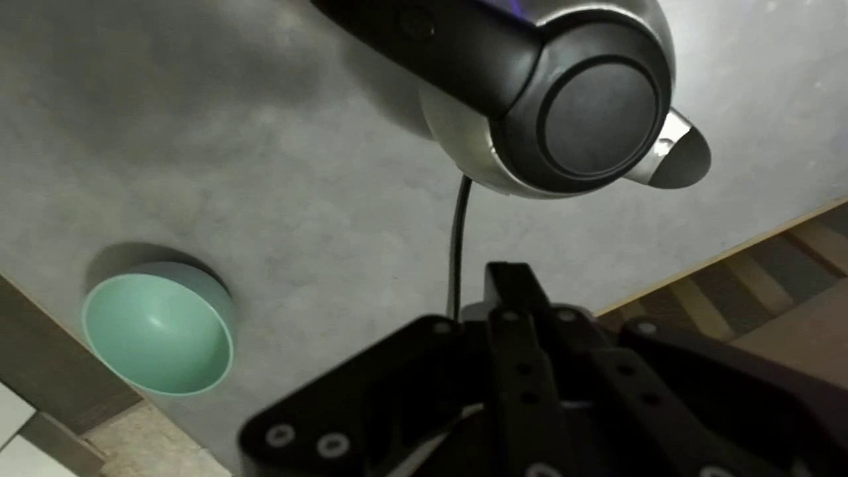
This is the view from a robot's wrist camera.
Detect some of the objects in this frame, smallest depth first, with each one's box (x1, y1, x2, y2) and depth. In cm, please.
- silver electric kettle: [313, 0, 710, 198], 21.3 cm
- mint green bowl: [82, 262, 234, 396], 53.3 cm

